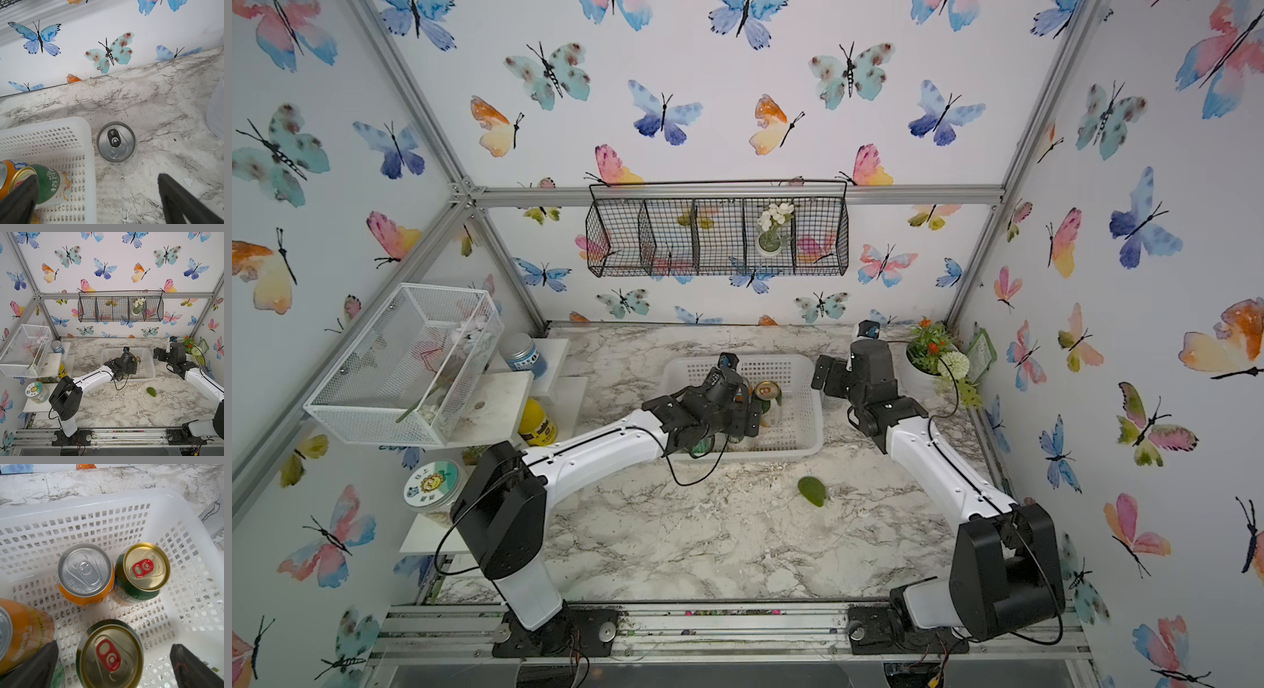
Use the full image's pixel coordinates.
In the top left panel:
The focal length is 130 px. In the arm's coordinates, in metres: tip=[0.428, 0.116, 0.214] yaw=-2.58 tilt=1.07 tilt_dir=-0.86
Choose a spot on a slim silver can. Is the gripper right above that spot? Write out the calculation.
Slim silver can: at (117, 145)
Spot straight below the gripper: (121, 194)
Error right in the image: about 0.013 m, ignoring height (the point only appears left of the landing spot because of the viewpoint)
Error up in the image: about 0.046 m
Image right, in the arm's axes = (cos(yaw), sin(yaw)) = (cos(-2.58), sin(-2.58)) = (-0.846, -0.533)
Image up, in the arm's axes = (-sin(yaw), cos(yaw)) = (0.533, -0.846)
Move = error right * image right + error up * image up = 0.013 * (-0.846, -0.533) + 0.046 * (0.533, -0.846) = (0.014, -0.046) m
Target = tip + move = (0.428, 0.116) + (0.014, -0.046) = (0.442, 0.070) m
Distance to move = sqrt(0.014^2 + (-0.046)^2) = 0.048 m
Lined up (within 0.02 m)? 0.048 >= 0.02, so no
